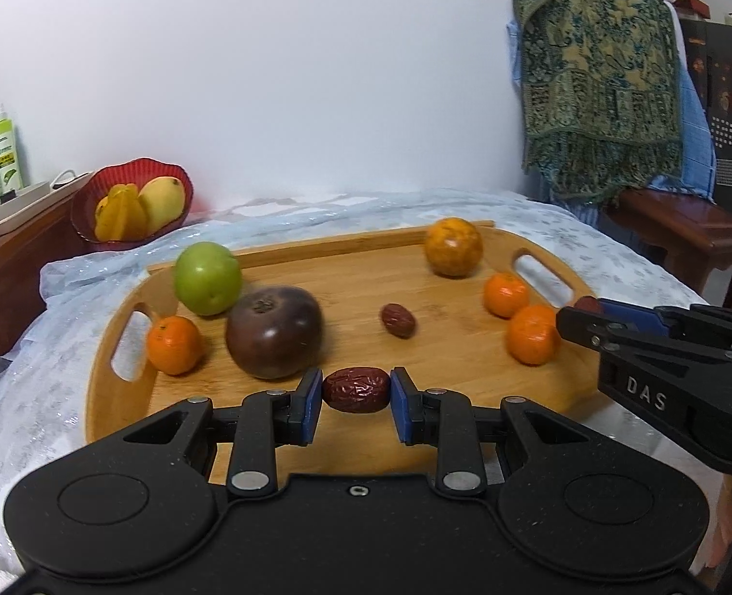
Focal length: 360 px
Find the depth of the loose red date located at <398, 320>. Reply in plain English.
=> Approximately 25.0 centimetres.
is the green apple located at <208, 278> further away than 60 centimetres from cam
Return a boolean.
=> false
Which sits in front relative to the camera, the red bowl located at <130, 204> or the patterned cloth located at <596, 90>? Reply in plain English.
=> The red bowl is closer to the camera.
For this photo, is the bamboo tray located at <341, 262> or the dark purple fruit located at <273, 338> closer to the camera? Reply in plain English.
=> The dark purple fruit.
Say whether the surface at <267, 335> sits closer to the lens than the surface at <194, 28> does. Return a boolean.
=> true
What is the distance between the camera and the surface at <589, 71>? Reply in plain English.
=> 54.2 centimetres or so.
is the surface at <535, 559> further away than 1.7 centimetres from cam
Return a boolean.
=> true
